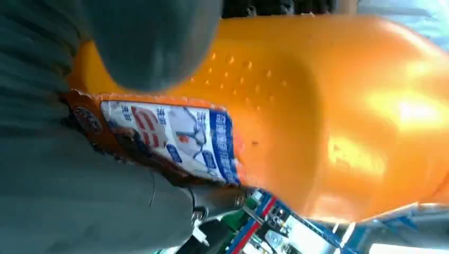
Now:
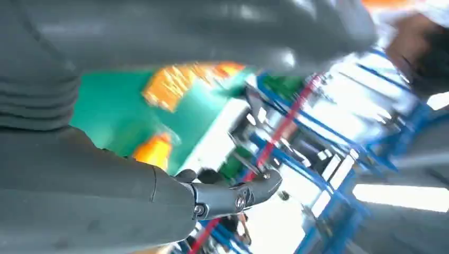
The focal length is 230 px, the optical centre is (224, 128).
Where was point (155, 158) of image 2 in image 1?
hidden
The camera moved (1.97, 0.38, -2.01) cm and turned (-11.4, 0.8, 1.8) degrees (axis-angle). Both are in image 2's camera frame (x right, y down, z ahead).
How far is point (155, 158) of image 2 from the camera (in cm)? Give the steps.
In image 1: hidden, so can't triangulate
Estimated depth ≈ 50.0 cm
